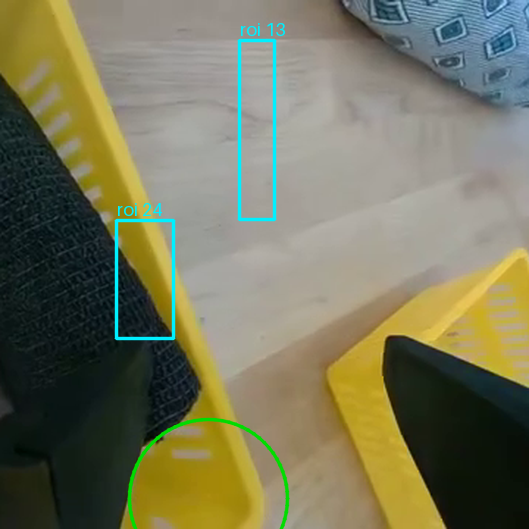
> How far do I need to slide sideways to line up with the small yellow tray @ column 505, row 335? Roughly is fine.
right by 5 inches
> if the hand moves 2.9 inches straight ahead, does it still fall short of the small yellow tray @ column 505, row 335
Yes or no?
yes
